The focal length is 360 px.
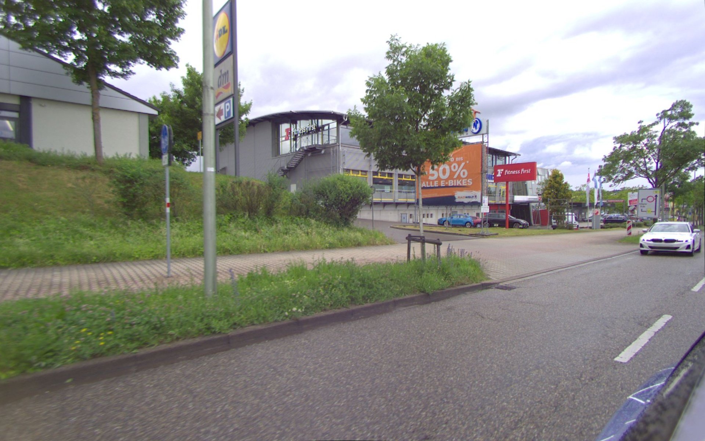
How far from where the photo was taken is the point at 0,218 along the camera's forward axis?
33.3ft

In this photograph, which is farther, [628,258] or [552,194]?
[552,194]

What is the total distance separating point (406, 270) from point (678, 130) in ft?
102

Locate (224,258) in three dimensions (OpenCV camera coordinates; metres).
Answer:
(-3.49, 1.15, 10.36)

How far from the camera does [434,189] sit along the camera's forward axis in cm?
2545

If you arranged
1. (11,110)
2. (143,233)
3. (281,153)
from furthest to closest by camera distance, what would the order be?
(281,153) > (11,110) > (143,233)

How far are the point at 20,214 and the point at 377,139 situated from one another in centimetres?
1072

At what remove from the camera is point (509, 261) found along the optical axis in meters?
11.8

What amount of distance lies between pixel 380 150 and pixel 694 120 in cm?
2940

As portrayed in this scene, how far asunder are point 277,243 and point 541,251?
432 inches

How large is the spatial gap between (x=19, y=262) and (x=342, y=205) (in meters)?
11.3

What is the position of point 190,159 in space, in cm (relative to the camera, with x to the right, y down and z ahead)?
(-1395, -486, 3237)

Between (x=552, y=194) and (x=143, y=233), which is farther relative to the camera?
(x=552, y=194)

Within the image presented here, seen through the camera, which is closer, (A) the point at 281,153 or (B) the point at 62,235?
(B) the point at 62,235

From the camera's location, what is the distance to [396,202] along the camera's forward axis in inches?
1608

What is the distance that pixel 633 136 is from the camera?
81.5 feet

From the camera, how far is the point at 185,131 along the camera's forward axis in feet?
78.0

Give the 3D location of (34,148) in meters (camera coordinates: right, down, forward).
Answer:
(-14.08, -2.94, 16.39)

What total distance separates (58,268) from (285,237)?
6290 millimetres

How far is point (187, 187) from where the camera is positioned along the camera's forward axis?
43.4 ft

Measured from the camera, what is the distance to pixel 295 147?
1500 inches

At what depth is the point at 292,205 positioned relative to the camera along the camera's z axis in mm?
16231

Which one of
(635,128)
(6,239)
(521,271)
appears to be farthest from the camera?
(635,128)
